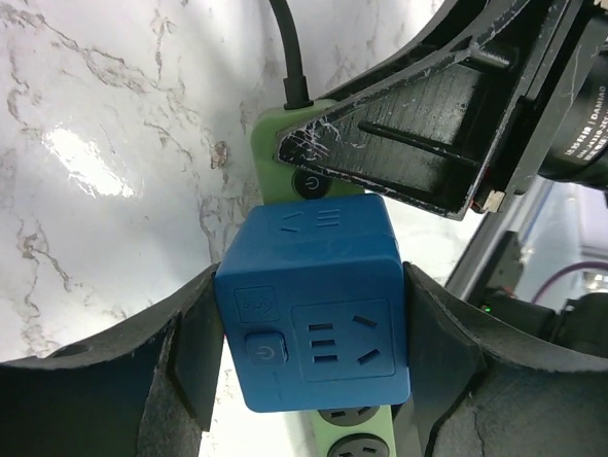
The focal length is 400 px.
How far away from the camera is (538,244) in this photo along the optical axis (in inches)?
19.55

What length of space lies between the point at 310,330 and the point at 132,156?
97 mm

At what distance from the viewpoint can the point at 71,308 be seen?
0.155m

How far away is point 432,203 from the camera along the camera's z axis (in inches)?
6.40

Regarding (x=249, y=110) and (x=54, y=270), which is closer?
(x=54, y=270)

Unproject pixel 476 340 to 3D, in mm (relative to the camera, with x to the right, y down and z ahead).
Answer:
(35, 22, 79)

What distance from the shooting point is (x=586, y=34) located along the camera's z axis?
0.135m

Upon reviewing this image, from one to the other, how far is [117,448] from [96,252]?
104 mm

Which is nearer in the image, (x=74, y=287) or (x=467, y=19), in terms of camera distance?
(x=74, y=287)

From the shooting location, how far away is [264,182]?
17.3cm

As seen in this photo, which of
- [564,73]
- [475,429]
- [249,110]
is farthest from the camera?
[249,110]

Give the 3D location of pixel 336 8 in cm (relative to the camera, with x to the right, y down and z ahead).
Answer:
(1.8, -11.9, 21.6)

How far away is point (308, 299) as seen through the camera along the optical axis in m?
0.123

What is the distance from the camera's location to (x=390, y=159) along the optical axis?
161 mm

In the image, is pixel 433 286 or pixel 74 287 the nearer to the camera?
pixel 433 286

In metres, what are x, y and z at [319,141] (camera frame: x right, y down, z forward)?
(0.006, -0.035, 0.160)

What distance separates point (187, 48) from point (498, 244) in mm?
362

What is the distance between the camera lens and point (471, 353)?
0.259 feet

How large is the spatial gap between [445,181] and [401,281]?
0.208 feet

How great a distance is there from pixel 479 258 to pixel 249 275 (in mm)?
328

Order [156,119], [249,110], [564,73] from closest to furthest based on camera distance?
1. [564,73]
2. [156,119]
3. [249,110]

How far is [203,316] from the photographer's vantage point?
11.2 cm

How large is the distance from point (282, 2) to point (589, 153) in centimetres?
15.1
